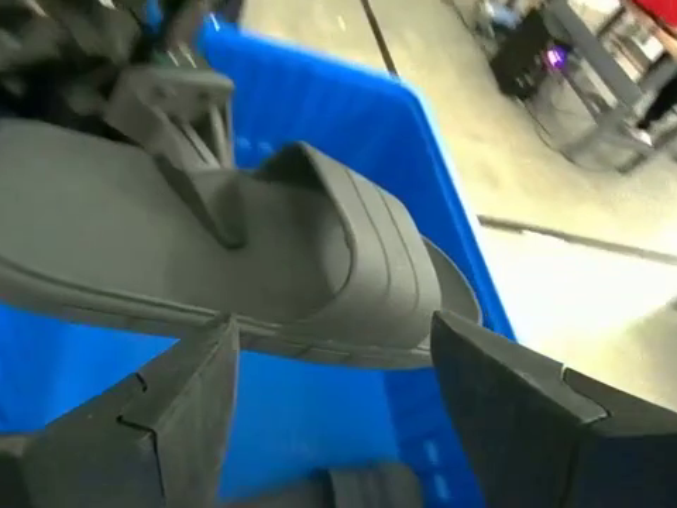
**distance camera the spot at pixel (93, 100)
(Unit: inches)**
7.4 inches

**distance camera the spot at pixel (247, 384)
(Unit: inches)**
19.1 inches

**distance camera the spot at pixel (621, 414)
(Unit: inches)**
2.5 inches

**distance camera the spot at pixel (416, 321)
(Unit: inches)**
7.7 inches

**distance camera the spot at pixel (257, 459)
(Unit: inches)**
17.4 inches

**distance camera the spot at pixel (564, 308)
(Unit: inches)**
90.6 inches

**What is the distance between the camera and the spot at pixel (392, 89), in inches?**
22.8 inches

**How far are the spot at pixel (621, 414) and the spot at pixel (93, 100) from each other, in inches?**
8.2 inches

